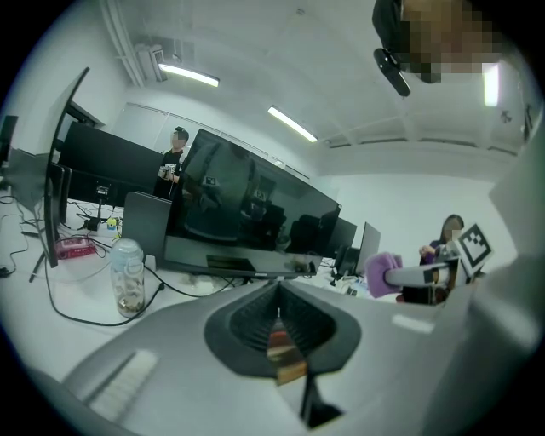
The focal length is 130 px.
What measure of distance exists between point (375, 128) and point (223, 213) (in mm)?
3859

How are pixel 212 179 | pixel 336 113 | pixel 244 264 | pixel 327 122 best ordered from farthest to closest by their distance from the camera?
pixel 327 122
pixel 336 113
pixel 244 264
pixel 212 179

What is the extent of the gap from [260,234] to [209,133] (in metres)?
0.316

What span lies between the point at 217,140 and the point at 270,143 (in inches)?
124.94

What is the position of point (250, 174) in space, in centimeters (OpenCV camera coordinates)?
(-6.8, -11.8, 34.0)

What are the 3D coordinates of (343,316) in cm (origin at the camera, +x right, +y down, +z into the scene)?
(3.4, 4.9, 5.0)

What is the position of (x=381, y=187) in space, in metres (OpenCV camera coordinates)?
(2.427, -0.681, 2.399)

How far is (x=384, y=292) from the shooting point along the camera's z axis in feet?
0.520

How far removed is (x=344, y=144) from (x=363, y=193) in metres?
1.855

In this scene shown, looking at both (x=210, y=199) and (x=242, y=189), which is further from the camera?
(x=242, y=189)

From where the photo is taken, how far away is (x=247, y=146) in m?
2.738

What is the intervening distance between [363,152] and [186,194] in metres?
4.094

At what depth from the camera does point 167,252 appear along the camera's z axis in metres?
0.274

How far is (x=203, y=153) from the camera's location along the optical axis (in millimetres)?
270

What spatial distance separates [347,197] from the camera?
304.0 cm

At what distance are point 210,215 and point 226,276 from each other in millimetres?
301

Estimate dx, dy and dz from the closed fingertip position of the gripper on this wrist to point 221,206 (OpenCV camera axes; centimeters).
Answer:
(-14.8, -8.2, 21.0)

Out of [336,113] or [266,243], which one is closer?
[266,243]

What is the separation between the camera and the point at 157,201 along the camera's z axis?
1.093ft

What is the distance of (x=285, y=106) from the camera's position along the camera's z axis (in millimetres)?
2513

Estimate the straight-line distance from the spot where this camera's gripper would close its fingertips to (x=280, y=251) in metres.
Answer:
0.349

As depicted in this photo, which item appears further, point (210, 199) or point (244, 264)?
point (244, 264)

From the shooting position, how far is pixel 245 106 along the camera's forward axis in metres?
2.487

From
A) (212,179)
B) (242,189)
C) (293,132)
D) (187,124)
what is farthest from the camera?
(293,132)

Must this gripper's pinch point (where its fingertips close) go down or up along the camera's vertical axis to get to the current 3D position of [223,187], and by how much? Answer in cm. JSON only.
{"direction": "up", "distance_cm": 13.0}

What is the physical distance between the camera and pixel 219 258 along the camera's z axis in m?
0.346

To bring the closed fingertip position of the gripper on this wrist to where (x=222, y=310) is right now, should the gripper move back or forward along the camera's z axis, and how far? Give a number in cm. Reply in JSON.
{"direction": "back", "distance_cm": 5.3}
